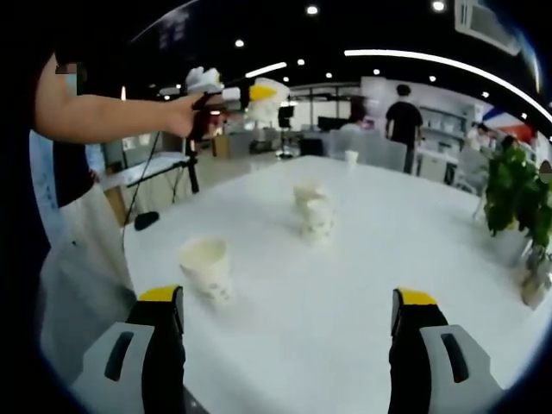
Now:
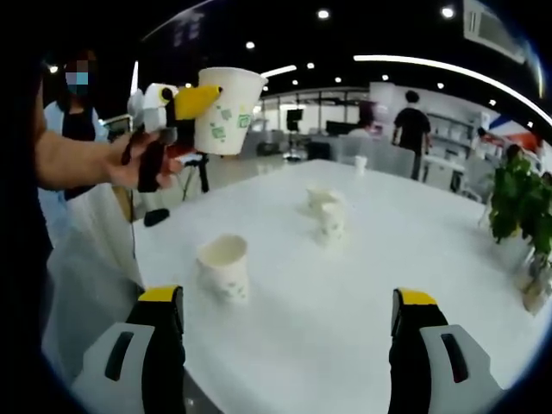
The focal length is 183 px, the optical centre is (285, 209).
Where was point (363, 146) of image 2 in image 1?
[355, 140]
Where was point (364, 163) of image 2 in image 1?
[355, 158]
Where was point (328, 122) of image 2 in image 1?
[319, 118]
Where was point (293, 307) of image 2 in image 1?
[278, 308]
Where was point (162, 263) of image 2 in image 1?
[152, 266]
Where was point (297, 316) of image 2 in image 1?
[282, 318]
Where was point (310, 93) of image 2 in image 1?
[300, 90]
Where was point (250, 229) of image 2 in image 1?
[237, 229]
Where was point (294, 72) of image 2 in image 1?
[284, 69]
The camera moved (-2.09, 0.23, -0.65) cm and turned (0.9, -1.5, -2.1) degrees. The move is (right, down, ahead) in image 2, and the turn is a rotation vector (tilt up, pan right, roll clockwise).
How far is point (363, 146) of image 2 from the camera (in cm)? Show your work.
Match in image 1: (355, 140)
Lens distortion: too large to triangulate
Depth by eye ≈ 128.0 cm
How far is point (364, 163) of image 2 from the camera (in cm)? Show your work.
Match in image 1: (355, 158)
Lens distortion: too large to triangulate
Depth by eye ≈ 92.5 cm
